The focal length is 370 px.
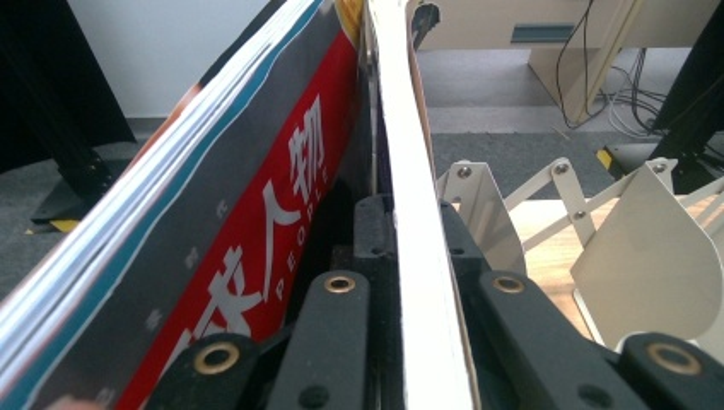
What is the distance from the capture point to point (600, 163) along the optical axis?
4.732 ft

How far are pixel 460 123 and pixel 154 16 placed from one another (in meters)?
1.217

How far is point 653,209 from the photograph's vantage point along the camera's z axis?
24.2cm

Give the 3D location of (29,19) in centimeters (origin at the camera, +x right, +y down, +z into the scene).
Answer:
(-99.4, -55.3, 110.1)

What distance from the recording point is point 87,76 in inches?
49.86

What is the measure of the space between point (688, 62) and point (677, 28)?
27.1cm

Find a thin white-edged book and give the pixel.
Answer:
[410, 197]

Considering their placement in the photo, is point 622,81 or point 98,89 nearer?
point 98,89

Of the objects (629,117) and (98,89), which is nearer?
(98,89)

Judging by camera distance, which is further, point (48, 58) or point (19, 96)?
point (48, 58)

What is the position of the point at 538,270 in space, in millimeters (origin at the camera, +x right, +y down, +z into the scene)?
(175, 65, 367)

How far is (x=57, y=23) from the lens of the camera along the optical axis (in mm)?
1122

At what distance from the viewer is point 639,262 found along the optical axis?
257 mm

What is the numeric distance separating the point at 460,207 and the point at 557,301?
16.2 centimetres

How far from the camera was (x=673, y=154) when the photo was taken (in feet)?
4.234

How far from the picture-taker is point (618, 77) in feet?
5.392

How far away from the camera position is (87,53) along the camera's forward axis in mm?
1213

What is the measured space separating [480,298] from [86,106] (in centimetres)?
169.2
